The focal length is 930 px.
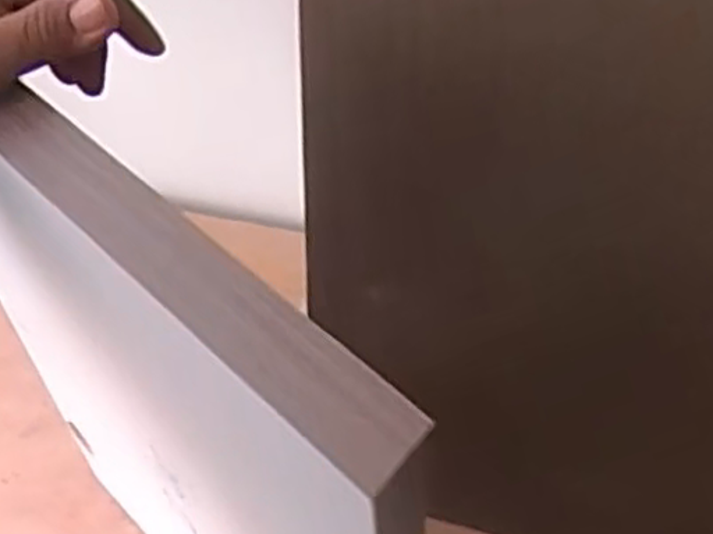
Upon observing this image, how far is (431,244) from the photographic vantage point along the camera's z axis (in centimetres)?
62.7

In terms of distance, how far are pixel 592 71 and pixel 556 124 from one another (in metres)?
0.041

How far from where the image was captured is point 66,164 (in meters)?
0.357

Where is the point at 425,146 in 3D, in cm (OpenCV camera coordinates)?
(4.5, -7.7, 60.1)

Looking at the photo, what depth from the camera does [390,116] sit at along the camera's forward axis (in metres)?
0.595

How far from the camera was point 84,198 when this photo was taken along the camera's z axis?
0.349 meters

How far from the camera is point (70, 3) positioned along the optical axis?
36.9 centimetres

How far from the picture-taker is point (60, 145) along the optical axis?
1.200 feet

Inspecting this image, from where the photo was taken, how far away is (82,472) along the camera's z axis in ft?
2.613

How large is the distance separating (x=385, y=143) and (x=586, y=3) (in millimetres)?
159

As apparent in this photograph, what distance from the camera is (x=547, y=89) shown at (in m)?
0.549

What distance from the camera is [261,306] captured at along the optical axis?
303 mm

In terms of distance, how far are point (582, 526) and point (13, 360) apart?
545 millimetres

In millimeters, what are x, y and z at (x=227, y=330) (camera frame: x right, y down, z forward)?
(-42, 21, 305)

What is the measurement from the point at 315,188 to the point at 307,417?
374 mm

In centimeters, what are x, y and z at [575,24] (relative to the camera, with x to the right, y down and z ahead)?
(12.2, -13.4, 51.7)
